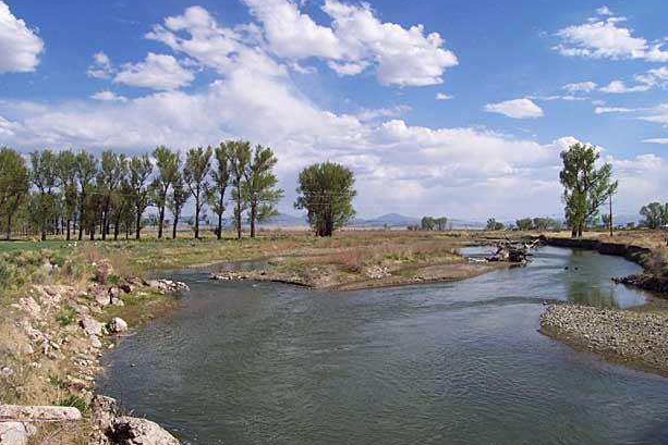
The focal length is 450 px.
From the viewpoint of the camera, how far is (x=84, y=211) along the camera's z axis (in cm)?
7028

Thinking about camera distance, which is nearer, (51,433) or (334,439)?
(51,433)

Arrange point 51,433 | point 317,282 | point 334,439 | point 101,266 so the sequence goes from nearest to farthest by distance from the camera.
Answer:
1. point 51,433
2. point 334,439
3. point 101,266
4. point 317,282

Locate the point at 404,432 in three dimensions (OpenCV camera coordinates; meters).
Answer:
(1.57, 4.67, 10.10)

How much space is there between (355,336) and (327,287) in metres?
13.0

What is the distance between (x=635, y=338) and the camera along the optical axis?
16657mm

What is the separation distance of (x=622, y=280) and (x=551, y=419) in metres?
26.0

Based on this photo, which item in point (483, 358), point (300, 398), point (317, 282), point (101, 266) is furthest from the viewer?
point (317, 282)

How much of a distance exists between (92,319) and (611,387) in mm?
18320

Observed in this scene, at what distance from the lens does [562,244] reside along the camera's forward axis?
231 feet

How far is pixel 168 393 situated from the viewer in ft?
39.8

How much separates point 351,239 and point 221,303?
45.2 m

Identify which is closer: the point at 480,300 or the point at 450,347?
the point at 450,347

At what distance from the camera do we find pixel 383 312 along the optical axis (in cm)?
2240

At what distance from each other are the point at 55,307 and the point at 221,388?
9.39 m

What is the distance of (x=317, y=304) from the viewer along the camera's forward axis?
980 inches

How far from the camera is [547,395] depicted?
12.0 meters

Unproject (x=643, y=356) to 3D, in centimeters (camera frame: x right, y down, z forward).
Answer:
(1013, 439, 1495)

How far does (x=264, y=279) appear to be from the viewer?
113 ft

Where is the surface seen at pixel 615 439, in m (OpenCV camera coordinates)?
(6.02, 4.65, 9.79)

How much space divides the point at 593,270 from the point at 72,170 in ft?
228

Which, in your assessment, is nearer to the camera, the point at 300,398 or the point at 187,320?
the point at 300,398

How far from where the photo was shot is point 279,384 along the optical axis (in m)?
12.8
